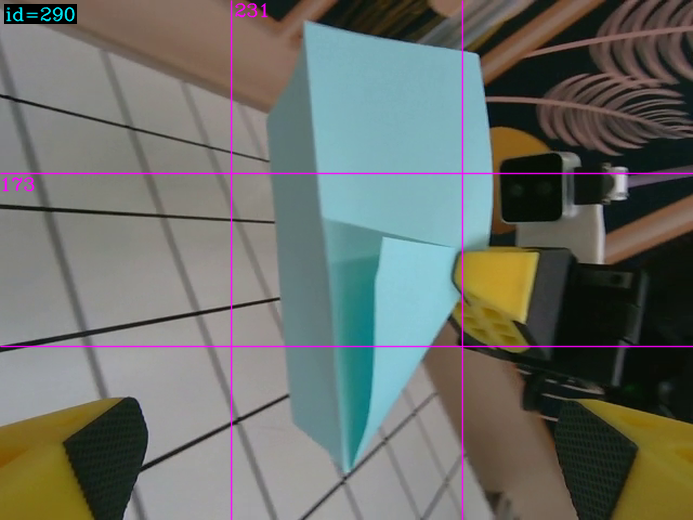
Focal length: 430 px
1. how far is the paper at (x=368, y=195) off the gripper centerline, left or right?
Right by 0.8 cm.
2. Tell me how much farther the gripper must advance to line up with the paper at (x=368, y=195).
11.2 cm.
